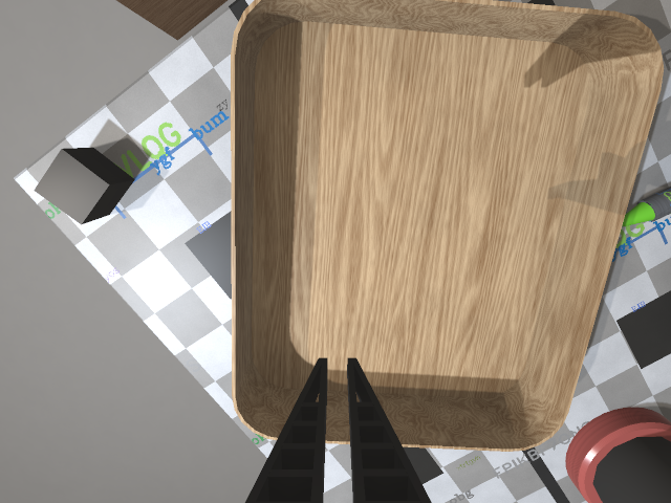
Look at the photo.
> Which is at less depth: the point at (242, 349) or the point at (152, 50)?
the point at (242, 349)
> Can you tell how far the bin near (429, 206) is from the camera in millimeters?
approximately 252 millimeters
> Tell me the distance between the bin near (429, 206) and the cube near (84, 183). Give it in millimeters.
approximately 206 millimeters
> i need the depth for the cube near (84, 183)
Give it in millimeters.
approximately 217 millimeters
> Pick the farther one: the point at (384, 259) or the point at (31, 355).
the point at (31, 355)
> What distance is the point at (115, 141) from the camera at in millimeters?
approximately 240 millimeters
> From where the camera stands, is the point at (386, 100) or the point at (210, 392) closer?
the point at (386, 100)
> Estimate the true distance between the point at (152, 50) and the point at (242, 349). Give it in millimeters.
approximately 1077 millimeters
